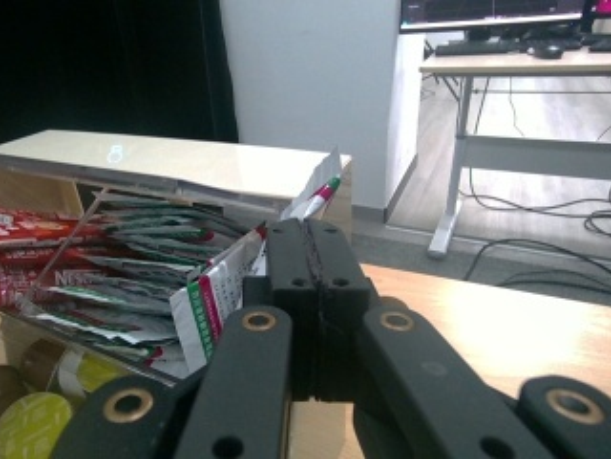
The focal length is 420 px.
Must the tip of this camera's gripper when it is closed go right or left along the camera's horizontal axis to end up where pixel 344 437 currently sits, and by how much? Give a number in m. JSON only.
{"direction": "right", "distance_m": 0.034}

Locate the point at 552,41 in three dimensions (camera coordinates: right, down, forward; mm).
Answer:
(830, -636, 1475)

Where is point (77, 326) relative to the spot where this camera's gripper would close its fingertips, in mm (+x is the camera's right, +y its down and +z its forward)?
(-110, 41, 82)

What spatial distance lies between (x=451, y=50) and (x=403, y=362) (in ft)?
5.597

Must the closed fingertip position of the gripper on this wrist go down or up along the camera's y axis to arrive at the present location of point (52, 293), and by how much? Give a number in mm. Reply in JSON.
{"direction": "down", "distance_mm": 28}

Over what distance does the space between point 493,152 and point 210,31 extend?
125.4cm

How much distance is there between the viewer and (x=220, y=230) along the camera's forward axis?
0.234 m

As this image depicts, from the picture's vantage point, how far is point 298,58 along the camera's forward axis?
173.6 centimetres

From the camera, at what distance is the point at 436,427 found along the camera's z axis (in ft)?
0.166

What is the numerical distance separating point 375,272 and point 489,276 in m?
1.232

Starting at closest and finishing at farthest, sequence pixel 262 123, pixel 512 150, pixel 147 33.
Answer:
1. pixel 147 33
2. pixel 512 150
3. pixel 262 123

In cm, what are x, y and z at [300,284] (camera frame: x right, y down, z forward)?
(-0.1, 1.1, 8.3)

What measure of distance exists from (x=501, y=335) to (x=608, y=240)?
5.592ft

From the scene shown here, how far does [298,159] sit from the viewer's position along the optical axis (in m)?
0.232

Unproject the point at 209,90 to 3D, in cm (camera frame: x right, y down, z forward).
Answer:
(-39.4, -56.5, 166.0)

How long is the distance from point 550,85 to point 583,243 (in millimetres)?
2280

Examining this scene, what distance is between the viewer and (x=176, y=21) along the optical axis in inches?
60.16

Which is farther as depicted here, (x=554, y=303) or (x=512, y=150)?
(x=512, y=150)

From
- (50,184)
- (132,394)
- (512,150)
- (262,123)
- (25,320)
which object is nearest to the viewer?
(132,394)

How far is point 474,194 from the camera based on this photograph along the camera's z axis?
2216 millimetres

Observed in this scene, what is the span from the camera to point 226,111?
183.5 centimetres

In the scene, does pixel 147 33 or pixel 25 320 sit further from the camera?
pixel 147 33

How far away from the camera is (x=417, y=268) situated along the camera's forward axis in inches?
66.11

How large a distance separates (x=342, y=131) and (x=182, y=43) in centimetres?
75.1

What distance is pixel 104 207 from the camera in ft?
0.785

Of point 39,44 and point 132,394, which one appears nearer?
point 132,394

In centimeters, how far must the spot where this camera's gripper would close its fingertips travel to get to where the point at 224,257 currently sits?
11.4
